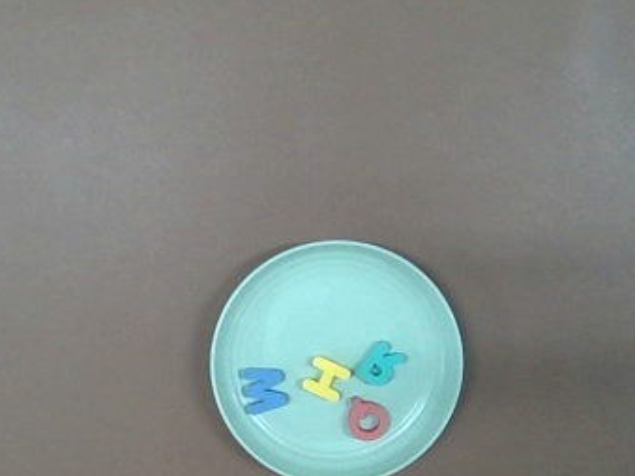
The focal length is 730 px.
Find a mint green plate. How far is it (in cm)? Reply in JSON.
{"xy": [334, 297], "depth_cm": 58.9}
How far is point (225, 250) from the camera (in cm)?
59.1
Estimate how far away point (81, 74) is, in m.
0.577
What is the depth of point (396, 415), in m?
0.597
